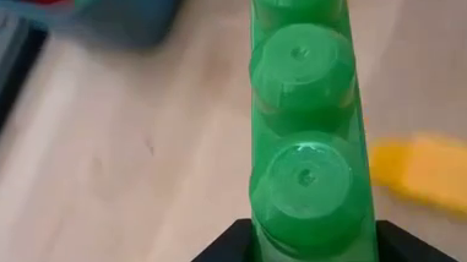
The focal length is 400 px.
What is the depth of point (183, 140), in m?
0.287
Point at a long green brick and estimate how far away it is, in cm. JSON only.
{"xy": [305, 135], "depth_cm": 8.6}
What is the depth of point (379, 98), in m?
0.240
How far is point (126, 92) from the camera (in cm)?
31.8
